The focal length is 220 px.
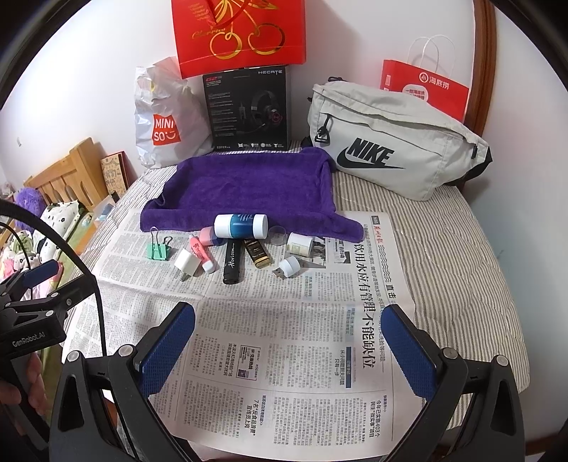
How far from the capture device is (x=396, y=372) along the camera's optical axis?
0.645 feet

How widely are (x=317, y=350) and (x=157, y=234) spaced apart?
338mm

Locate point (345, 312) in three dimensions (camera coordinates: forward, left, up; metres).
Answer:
(0.243, -0.067, -0.083)

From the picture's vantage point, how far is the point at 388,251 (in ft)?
1.02

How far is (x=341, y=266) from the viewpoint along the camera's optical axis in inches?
11.92

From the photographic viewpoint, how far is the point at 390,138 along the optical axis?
35.9cm

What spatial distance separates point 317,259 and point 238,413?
0.23 m

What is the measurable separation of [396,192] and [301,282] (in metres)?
0.29

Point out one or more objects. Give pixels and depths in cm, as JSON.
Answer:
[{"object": "bottle", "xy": [240, 225], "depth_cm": 30.5}]

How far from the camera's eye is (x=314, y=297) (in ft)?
0.87

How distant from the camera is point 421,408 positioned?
159 mm

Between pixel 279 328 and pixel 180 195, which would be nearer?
pixel 279 328

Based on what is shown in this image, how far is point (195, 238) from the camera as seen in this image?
33.3cm

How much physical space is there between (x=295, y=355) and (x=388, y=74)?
59.5cm

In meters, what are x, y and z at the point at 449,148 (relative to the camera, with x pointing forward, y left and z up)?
(0.303, -0.305, 0.178)

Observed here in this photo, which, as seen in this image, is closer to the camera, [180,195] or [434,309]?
[434,309]

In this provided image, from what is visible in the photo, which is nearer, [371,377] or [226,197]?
[371,377]

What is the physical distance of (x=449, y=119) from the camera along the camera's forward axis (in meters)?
0.29
